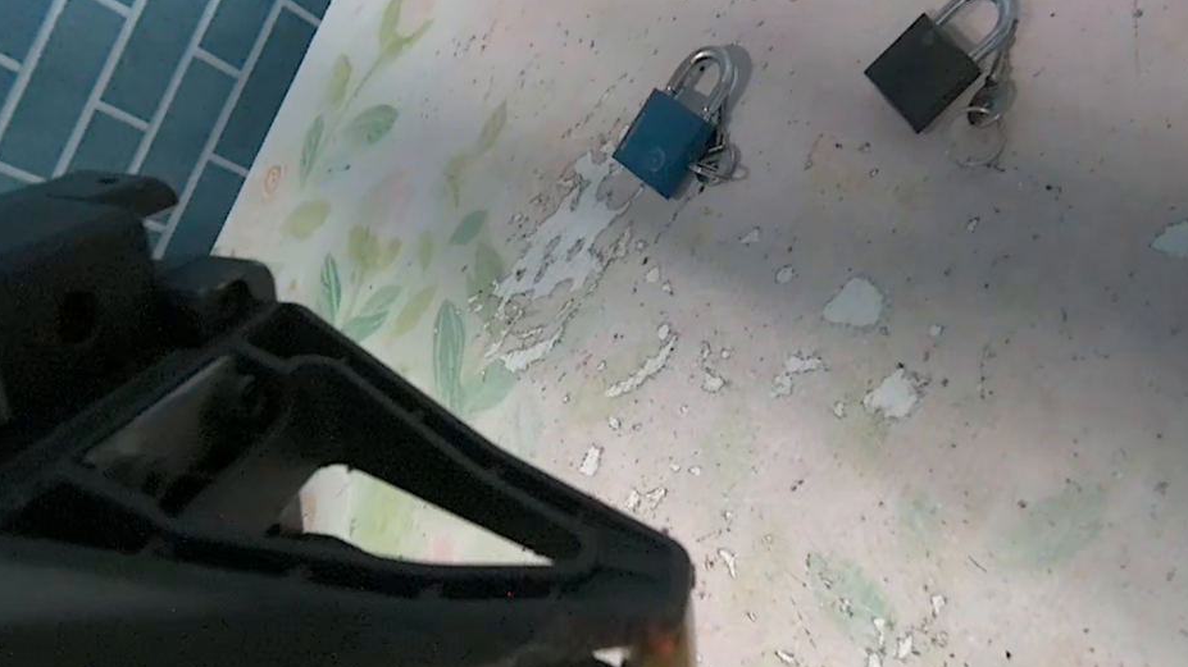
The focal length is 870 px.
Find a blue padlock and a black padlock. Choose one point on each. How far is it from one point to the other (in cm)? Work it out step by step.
Blue padlock: pixel (674, 147), depth: about 36.3 cm
Black padlock: pixel (923, 73), depth: about 30.5 cm
Gap in the image plane: about 8.7 cm
Depth gap = 36.3 - 30.5 = 5.8 cm
Straight-line distance = sqrt(gap in the image plane^2 + depth gap^2) = sqrt(8.7^2 + 5.8^2) = 10.5 cm
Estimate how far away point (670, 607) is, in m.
0.109
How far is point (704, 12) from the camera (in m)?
0.393
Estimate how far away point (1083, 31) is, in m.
0.287
